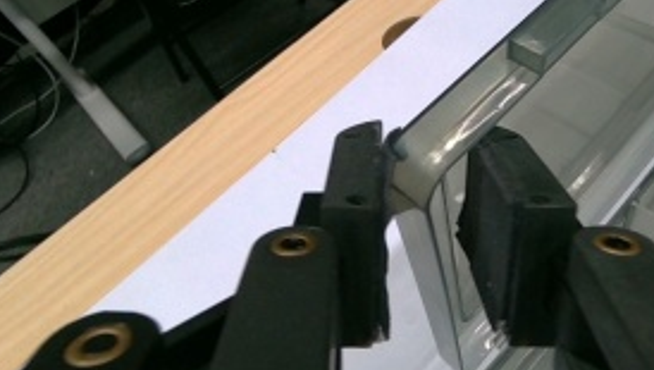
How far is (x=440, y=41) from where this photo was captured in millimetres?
348

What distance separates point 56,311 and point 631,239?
1.157 feet

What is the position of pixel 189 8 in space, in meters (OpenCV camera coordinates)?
(-0.260, -0.340, 1.015)

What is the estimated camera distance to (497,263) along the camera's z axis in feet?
0.275

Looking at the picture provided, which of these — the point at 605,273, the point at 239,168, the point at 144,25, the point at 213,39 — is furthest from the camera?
the point at 144,25

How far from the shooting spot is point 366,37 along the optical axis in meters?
0.414

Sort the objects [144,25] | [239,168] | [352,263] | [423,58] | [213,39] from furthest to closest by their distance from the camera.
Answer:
[144,25] → [213,39] → [239,168] → [423,58] → [352,263]

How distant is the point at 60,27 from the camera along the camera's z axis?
5.405 feet

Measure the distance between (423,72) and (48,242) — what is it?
28.1 centimetres

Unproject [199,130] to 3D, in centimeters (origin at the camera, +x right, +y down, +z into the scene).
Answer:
(-9.5, -4.2, 40.5)

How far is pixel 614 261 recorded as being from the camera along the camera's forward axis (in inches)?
2.48

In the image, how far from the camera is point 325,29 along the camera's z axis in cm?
43.4

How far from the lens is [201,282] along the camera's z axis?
29.6 cm

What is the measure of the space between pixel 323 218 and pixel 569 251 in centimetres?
3.7

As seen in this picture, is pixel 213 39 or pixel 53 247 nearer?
pixel 53 247

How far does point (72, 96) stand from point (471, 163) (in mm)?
1774

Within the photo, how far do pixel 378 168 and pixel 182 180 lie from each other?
0.308 meters

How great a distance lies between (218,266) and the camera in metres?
0.299

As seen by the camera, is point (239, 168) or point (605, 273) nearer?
point (605, 273)

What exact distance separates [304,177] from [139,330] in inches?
9.94

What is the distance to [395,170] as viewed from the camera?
100mm

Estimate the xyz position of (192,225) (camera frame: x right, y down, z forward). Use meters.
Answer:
(-0.079, 0.024, 0.323)

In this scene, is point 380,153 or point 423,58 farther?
point 423,58
